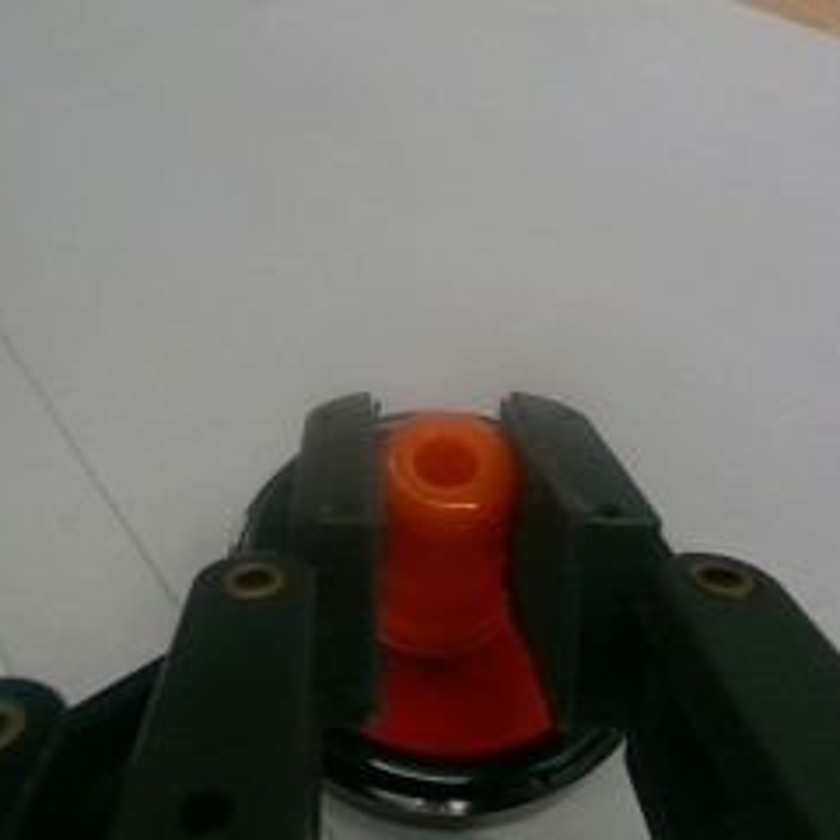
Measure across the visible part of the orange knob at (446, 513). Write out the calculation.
Actual size ≈ 3.1 cm
Edges: (444, 656), (449, 415)
Size in pixels = √((449 − 444)² + (656 − 415)²) = 241 px
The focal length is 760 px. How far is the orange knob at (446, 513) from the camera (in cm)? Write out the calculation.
Distance from the camera = focal length × actual size / size in pixels = 760 × 3.1 / 241 = 9.8 cm
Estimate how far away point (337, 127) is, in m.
0.233
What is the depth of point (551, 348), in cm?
16.8
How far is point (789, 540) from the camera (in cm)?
13.5
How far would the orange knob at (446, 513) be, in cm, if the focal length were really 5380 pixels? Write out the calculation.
Distance from the camera = focal length × actual size / size in pixels = 5380 × 3.1 / 241 = 69.2 cm
